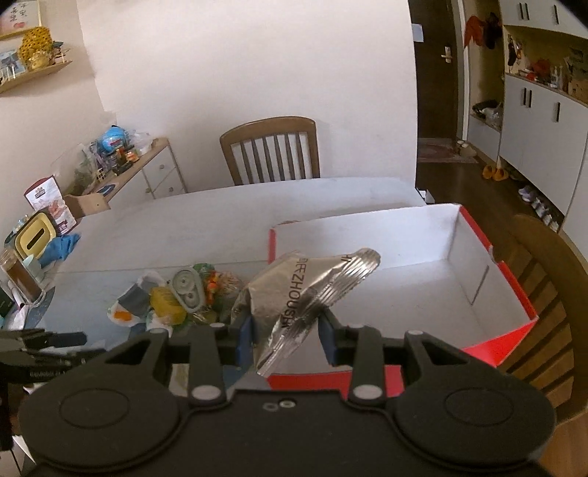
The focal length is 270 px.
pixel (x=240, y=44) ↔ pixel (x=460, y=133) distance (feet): 8.4
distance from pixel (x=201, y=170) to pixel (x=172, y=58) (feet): 2.1
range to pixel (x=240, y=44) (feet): 3.2
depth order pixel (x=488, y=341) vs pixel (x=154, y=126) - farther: pixel (x=154, y=126)
